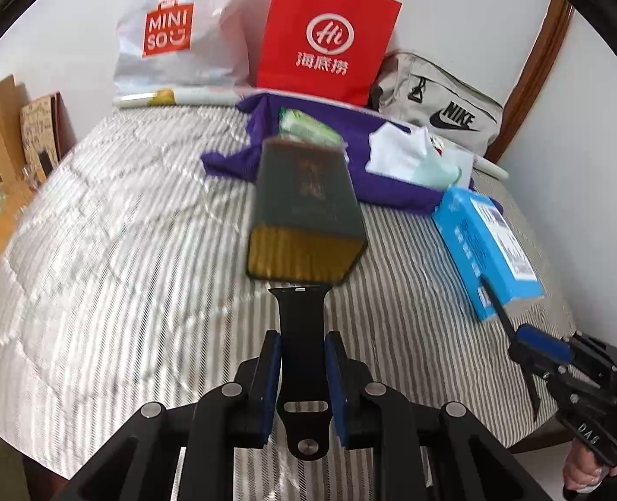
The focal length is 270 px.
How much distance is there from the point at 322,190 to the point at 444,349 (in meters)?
0.176

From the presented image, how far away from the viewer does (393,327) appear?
0.209 meters

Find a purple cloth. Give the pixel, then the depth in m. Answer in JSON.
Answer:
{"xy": [384, 179], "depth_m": 0.279}

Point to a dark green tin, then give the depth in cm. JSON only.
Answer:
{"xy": [306, 214], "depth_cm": 17.2}

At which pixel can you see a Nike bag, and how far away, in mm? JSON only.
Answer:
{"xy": [440, 102], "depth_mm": 450}

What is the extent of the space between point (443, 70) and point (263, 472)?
0.694 meters

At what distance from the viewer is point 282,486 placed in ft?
0.378

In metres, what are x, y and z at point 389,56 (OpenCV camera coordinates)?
(0.176, -0.427, 0.445)

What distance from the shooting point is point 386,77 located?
1.528 feet

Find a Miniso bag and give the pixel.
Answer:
[177,41]

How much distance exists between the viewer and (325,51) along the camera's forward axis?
390mm

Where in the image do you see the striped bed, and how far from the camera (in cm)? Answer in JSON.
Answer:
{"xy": [112, 283], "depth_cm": 16.9}

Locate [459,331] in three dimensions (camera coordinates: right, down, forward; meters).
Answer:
(0.150, 0.077, 0.223)

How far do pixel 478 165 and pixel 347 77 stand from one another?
361 millimetres

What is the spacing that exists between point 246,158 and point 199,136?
0.131 meters

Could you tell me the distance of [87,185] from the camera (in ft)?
0.736

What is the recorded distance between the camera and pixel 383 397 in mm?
70

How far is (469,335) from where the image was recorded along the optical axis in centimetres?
22.4

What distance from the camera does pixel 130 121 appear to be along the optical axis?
12.65 inches

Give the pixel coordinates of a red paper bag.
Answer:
(328, 41)

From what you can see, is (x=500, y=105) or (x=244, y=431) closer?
(x=244, y=431)

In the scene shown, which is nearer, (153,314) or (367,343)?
(153,314)

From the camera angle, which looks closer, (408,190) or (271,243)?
(271,243)
